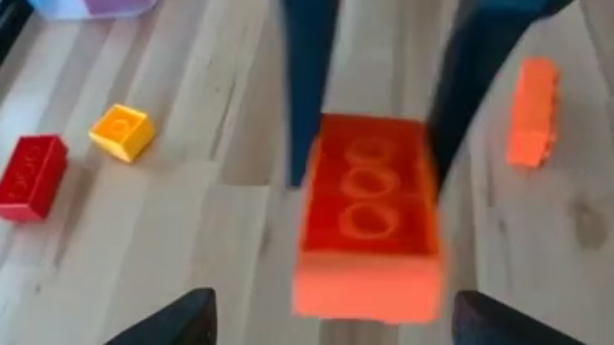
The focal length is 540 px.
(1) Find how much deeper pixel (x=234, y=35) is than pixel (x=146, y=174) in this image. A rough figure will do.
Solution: 8 cm.
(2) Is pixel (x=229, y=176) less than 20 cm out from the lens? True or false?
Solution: False.
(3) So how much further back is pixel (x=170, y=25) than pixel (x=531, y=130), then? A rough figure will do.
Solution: 17 cm.
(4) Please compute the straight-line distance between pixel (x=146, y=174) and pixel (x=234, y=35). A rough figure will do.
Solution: 15 cm.
